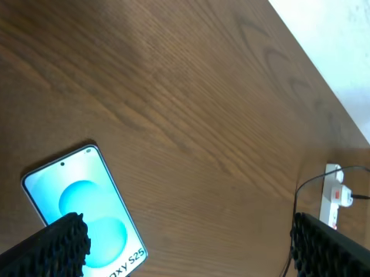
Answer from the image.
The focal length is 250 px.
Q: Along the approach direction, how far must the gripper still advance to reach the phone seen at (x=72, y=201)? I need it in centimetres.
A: 11.1 cm
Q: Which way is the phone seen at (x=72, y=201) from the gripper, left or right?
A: left
